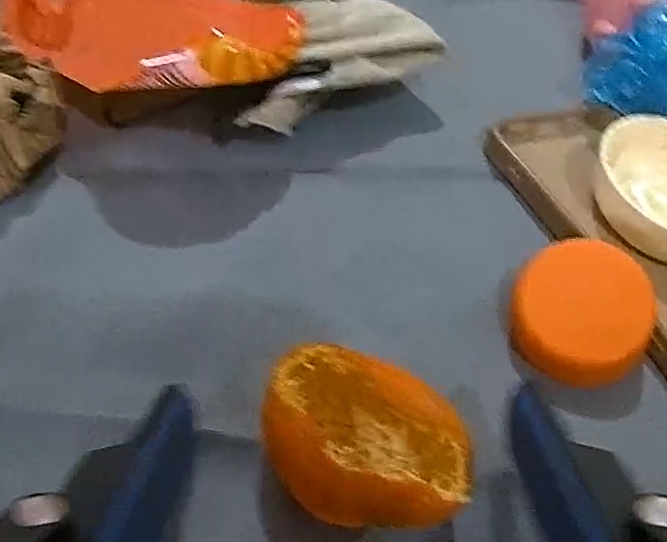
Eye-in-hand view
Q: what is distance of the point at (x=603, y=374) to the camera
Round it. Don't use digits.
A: Six inches.
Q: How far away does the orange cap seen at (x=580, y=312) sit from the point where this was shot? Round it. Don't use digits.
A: Six inches.
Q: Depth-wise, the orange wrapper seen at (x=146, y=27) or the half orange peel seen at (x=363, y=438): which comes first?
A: The half orange peel.
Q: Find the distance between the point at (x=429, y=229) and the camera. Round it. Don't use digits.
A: Seven inches.
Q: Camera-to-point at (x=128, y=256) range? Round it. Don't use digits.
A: Six inches.
